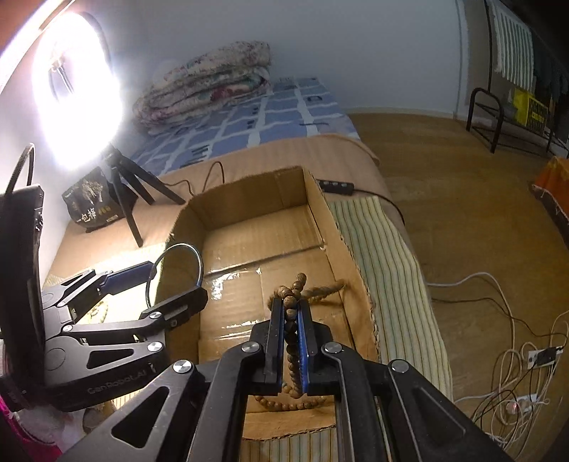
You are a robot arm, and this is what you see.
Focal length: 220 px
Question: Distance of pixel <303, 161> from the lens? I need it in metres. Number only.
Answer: 0.383

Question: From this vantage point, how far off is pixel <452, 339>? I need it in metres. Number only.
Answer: 0.400

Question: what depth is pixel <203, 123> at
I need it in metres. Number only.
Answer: 0.773

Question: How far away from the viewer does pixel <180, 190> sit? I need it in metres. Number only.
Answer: 0.421

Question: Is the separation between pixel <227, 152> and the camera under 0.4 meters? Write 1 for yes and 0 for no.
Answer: 0

